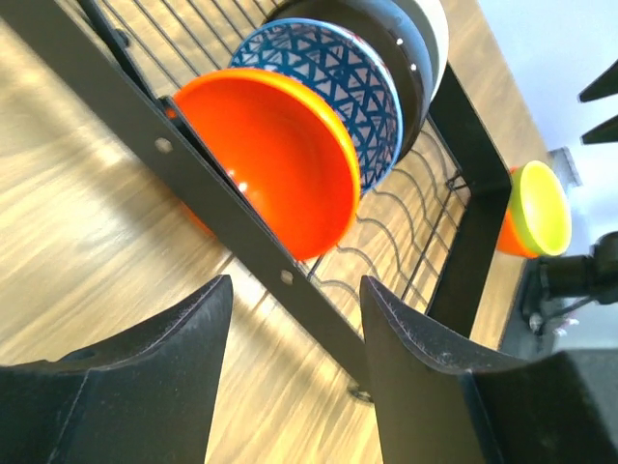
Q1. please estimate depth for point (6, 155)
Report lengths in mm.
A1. Approx. 191 millimetres.

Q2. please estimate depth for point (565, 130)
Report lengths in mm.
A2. Approx. 723 millimetres.

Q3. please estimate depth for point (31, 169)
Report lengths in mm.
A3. Approx. 196 millimetres.

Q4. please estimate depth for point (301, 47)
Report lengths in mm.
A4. Approx. 230 millimetres.

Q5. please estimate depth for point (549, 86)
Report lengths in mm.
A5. Approx. 689 millimetres.

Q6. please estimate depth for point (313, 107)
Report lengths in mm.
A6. Approx. 167 millimetres.

